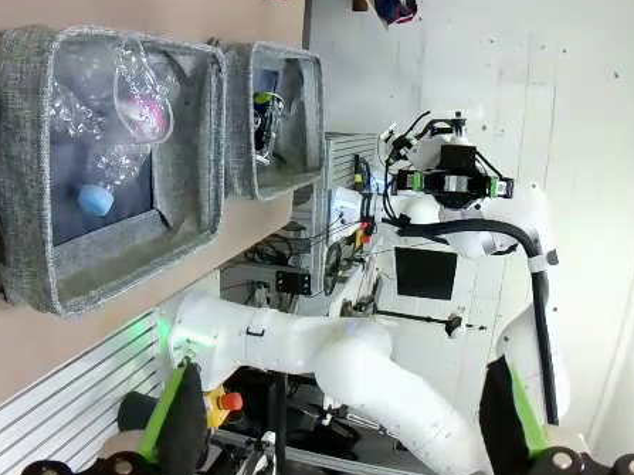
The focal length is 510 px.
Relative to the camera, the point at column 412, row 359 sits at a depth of 379.8 centimetres.
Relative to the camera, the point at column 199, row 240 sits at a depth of 56.9 centimetres.
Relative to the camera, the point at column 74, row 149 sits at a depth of 44.2 centimetres.
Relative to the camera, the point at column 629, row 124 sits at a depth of 301.3 centimetres.
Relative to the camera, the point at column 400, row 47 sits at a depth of 348.3 centimetres.
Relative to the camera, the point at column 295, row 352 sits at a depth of 88.6 centimetres.
